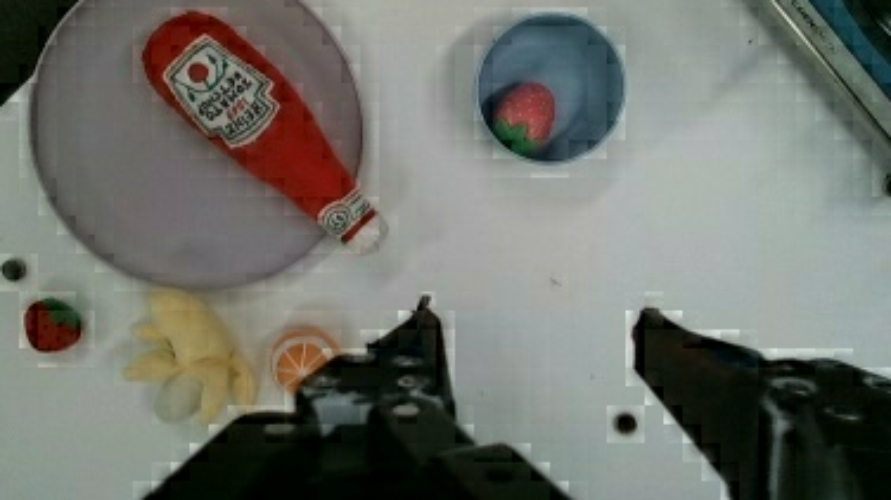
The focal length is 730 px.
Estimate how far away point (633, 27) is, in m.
0.567
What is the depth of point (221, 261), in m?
0.552
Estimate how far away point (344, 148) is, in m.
0.546
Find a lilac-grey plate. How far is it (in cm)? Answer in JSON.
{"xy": [124, 209], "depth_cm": 55.2}
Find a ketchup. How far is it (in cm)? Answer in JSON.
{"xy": [252, 117], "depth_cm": 50.5}
